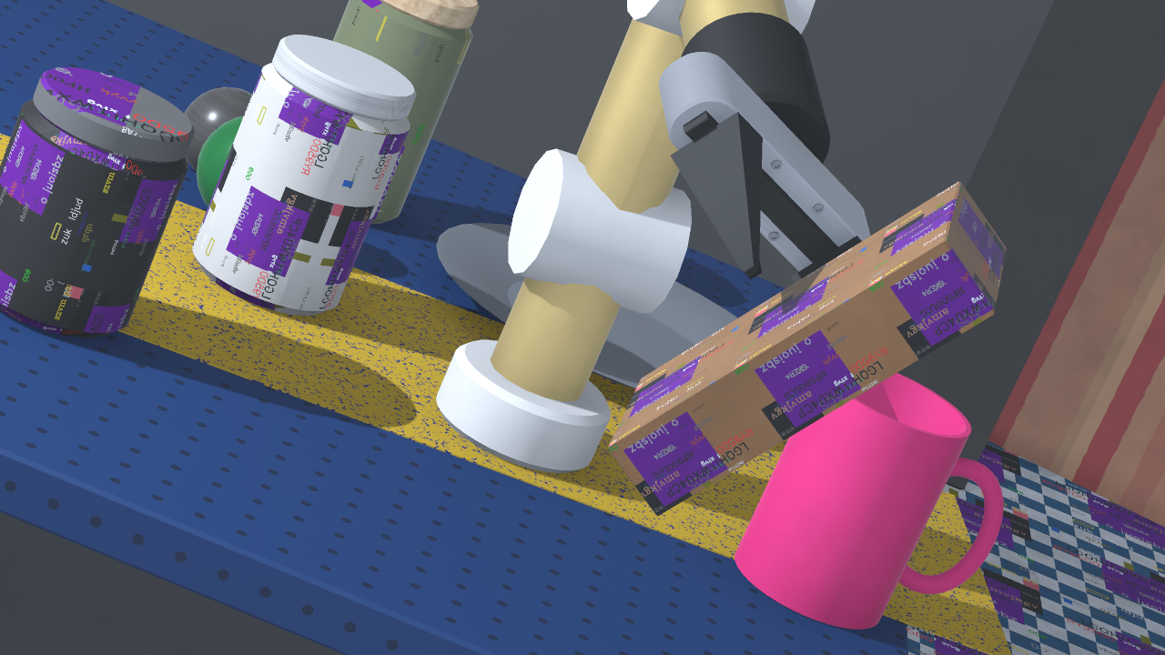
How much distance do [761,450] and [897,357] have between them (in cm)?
7.3

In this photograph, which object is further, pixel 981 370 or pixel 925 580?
pixel 981 370

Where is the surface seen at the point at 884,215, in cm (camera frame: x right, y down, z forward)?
(21.1, -7.9, 221.6)

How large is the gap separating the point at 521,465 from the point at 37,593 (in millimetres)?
794

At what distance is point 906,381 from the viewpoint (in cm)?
167.2

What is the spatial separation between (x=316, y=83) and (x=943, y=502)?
0.47m

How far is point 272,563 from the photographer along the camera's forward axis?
4.698ft

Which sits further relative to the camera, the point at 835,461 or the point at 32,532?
the point at 32,532

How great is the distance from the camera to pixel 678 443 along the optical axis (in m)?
1.35

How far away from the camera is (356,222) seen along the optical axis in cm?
172.2

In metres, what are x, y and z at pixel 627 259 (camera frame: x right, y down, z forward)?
(0.023, -0.035, 1.635)

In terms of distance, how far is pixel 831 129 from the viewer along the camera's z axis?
2201 millimetres

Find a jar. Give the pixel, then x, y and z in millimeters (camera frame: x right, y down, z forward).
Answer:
(305, 176), at (-148, -81, 1695)

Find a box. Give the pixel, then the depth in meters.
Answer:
(811, 348), 1.324 meters

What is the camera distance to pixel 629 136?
1623 millimetres

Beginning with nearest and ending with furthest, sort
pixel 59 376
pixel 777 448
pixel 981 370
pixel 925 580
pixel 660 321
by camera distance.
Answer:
1. pixel 59 376
2. pixel 925 580
3. pixel 777 448
4. pixel 660 321
5. pixel 981 370

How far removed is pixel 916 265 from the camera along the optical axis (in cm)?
130.3

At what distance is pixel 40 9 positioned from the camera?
2072mm

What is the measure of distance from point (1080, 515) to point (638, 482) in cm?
339.4
